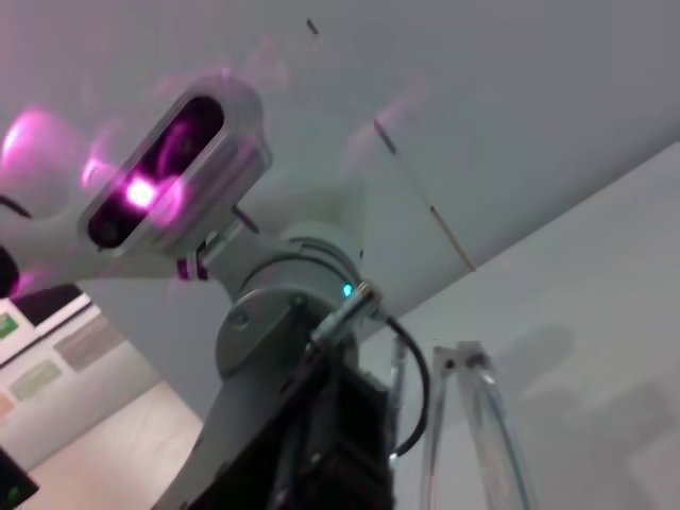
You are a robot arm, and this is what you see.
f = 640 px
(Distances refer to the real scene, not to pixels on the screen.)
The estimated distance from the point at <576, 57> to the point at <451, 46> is 13.1 centimetres.
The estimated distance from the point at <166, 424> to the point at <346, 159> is 237.7 centimetres.
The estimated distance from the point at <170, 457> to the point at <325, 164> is 204.3 centimetres.
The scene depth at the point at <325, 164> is 68.6 centimetres.
